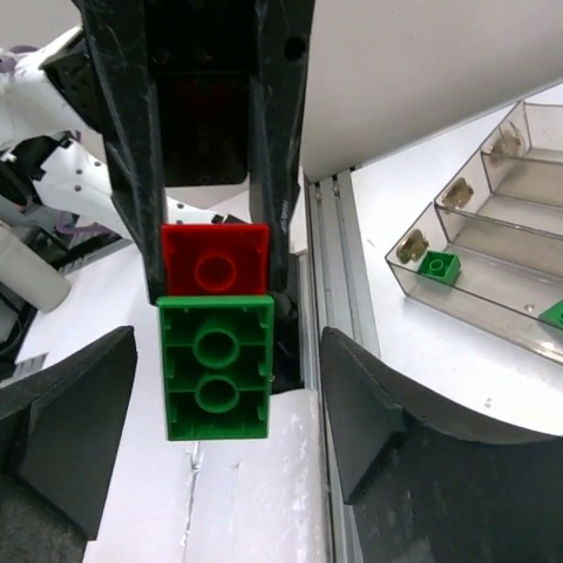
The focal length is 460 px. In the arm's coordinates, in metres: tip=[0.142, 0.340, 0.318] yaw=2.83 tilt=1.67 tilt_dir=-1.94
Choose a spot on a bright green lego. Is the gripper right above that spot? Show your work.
Bright green lego: at (217, 339)
Where the gripper would land: (226, 337)
Error right in the image ≈ 0.003 m
Error up in the image ≈ -0.009 m
Image right, in the arm's axes = (cos(yaw), sin(yaw)) = (cos(2.83), sin(2.83)) = (-0.952, 0.307)
Image up, in the arm's axes = (-sin(yaw), cos(yaw)) = (-0.307, -0.952)
Move = error right × image right + error up × image up = 0.003 × (-0.952, 0.307) + (-0.009) × (-0.307, -0.952) = (0.000, 0.009) m
New position = tip + move = (0.142, 0.340) + (0.000, 0.009) = (0.142, 0.349) m
Distance to move = √(0.000² + 0.009²) = 0.009 m
Lined up (within 0.02 m)? 0.009 < 0.02, so yes
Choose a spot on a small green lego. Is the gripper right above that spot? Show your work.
Small green lego: at (441, 266)
Where the gripper would land: (226, 337)
Error right in the image ≈ 0.080 m
Error up in the image ≈ 0.252 m
Image right, in the arm's axes = (cos(yaw), sin(yaw)) = (cos(2.83), sin(2.83)) = (-0.952, 0.307)
Image up, in the arm's axes = (-sin(yaw), cos(yaw)) = (-0.307, -0.952)
Move = error right × image right + error up × image up = 0.080 × (-0.952, 0.307) + 0.252 × (-0.307, -0.952) = (-0.154, -0.215) m
New position = tip + move = (0.142, 0.340) + (-0.154, -0.215) = (-0.012, 0.125) m
Distance to move = √((-0.154)² + (-0.215)²) = 0.264 m
Lined up (within 0.02 m)? 0.264 ≥ 0.02, so no
